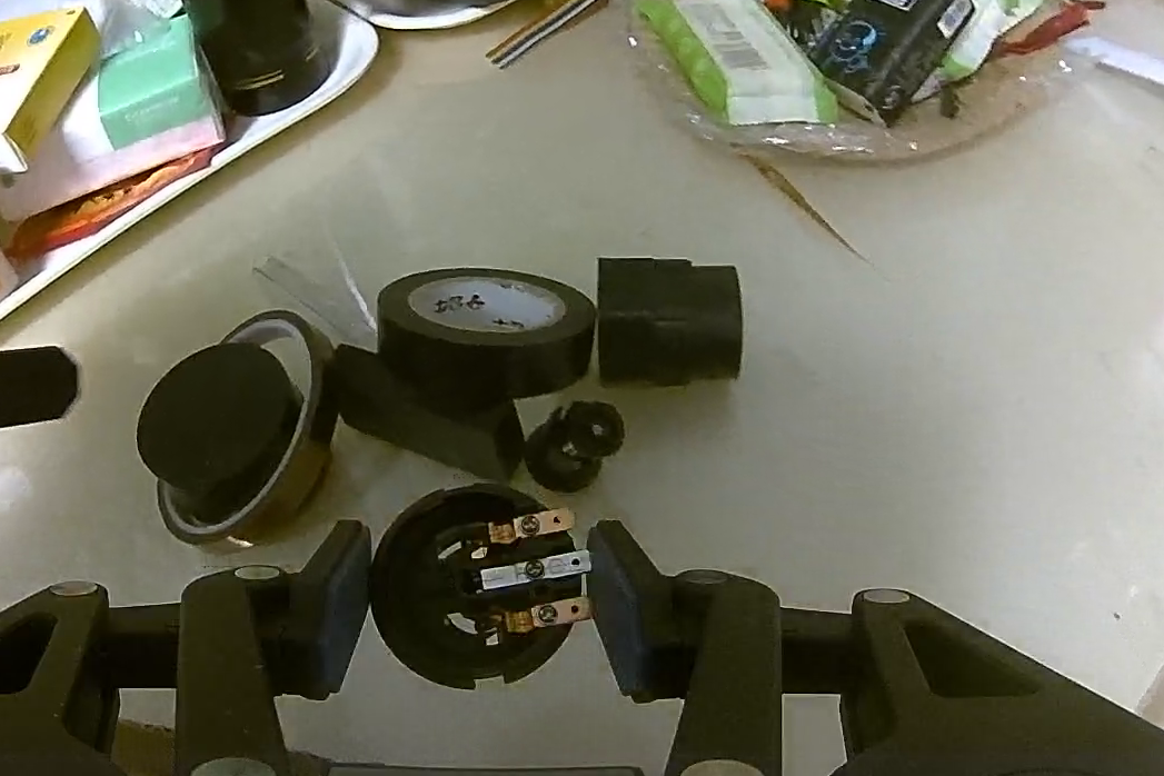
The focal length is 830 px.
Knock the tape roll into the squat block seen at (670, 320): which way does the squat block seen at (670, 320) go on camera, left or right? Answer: right
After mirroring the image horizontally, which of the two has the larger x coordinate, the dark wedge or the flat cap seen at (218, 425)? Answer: the flat cap
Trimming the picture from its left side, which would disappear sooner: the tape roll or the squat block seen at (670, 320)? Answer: the tape roll
